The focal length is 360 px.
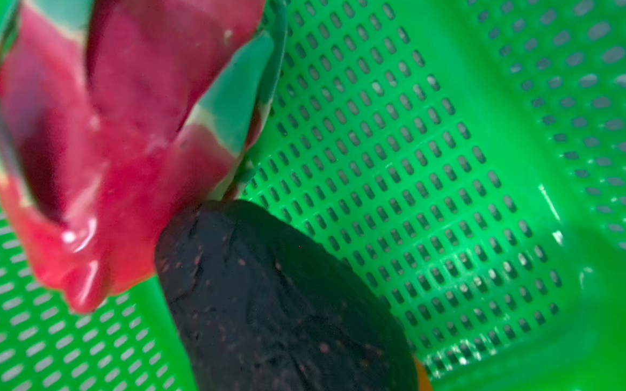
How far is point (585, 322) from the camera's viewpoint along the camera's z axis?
0.542ft

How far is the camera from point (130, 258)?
0.388ft

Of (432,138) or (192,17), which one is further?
(432,138)

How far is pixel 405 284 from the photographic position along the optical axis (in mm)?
178

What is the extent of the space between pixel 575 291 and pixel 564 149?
0.194ft

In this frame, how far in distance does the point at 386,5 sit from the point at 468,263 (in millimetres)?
114

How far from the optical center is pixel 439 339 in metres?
0.178

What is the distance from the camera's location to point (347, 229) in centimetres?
18.0

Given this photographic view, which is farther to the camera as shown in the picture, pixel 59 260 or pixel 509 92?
pixel 509 92

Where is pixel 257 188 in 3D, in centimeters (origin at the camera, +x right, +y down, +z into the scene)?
(-3.0, -0.3, 18.6)

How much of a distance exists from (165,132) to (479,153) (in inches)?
5.21

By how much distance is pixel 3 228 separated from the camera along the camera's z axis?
153 mm

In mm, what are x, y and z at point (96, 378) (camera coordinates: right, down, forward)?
(-105, 83, 158)

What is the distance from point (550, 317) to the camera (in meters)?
0.170

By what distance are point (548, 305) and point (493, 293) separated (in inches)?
0.85

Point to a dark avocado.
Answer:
(288, 347)

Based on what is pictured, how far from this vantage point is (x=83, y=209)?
0.101 m
